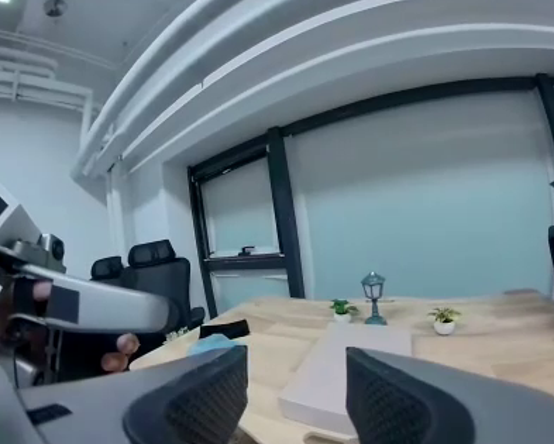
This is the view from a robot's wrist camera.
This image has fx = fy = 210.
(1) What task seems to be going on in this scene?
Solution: Grippers appear to be getting ready to handle items on a wooden table.
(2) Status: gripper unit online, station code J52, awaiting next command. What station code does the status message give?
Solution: J52
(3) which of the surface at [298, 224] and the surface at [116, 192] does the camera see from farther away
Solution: Looks like the surface at [116, 192].
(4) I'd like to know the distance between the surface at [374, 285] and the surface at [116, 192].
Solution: I'd say 231 centimetres.
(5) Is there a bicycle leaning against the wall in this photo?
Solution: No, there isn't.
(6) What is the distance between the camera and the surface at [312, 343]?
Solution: About 59 centimetres.
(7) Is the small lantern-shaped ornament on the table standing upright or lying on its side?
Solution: The lantern-shaped ornament is standing upright.
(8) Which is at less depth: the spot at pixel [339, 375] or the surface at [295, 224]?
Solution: The spot at pixel [339, 375], by the look of it.
